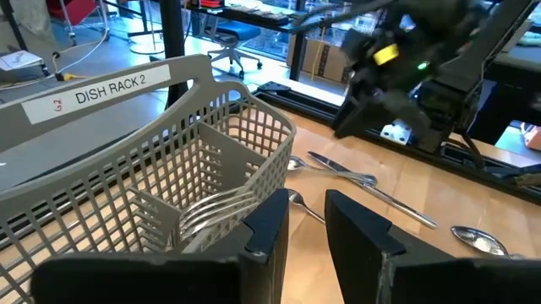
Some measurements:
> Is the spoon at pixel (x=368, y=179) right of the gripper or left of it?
Right
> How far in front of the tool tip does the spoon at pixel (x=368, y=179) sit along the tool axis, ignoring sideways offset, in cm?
30.7 cm
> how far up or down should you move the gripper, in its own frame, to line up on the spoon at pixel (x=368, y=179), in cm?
Down: 13.3 cm
